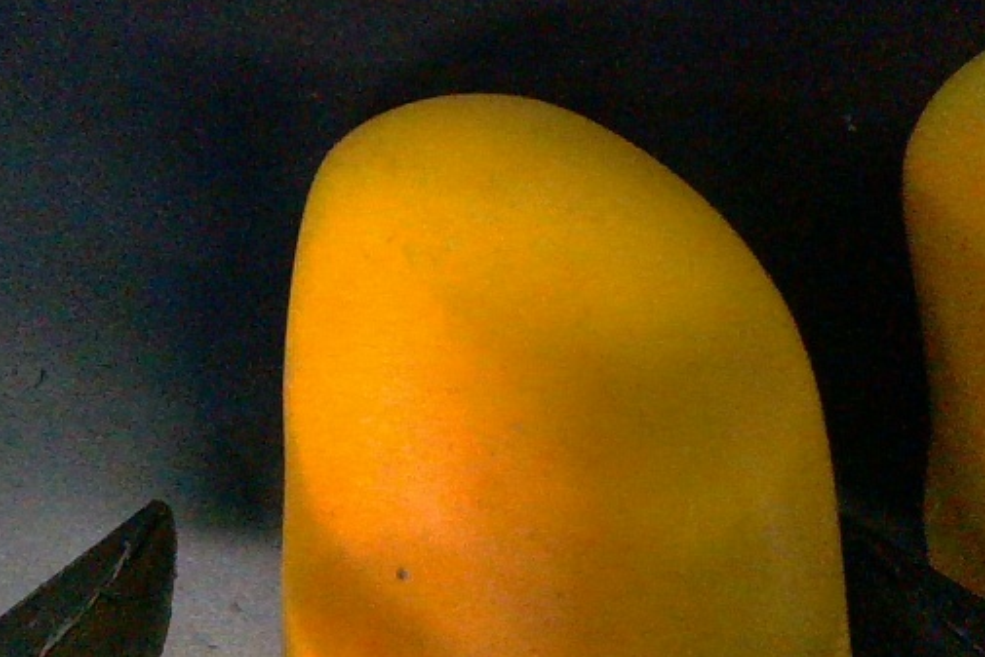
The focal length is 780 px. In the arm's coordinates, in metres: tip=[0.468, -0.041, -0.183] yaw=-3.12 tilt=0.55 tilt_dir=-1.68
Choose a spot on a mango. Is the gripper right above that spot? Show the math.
Mango: pixel (558, 373)
Where the gripper would land: (490, 536)
Error right in the image: about 0.000 m
Error up in the image: about 0.021 m
Image right, in the arm's axes = (cos(yaw), sin(yaw)) = (cos(-3.12), sin(-3.12)) = (-1.000, -0.022)
Image up, in the arm's axes = (-sin(yaw), cos(yaw)) = (0.022, -1.000)
Move = error right * image right + error up * image up = 0.000 * (-1.000, -0.022) + 0.021 * (0.022, -1.000) = (0.000, -0.021) m
New position = tip + move = (0.468, -0.041) + (0.000, -0.021) = (0.468, -0.062) m
Length of the move = sqrt(0.000^2 + (-0.021)^2) = 0.021 m
Lined up (within 0.02 m)? 0.021 >= 0.02, so no
